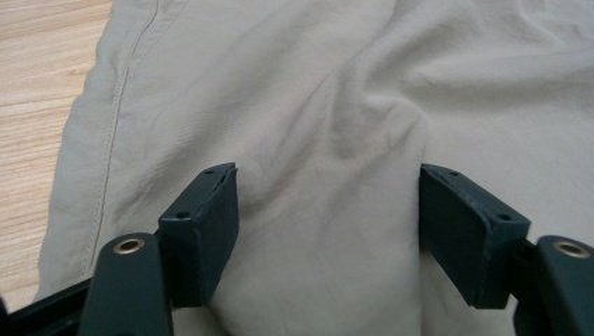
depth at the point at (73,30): 16cm.
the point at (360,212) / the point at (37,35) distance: 19cm.
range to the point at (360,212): 9cm.
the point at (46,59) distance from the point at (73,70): 2cm.
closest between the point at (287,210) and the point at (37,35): The point at (287,210).
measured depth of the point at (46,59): 15cm.
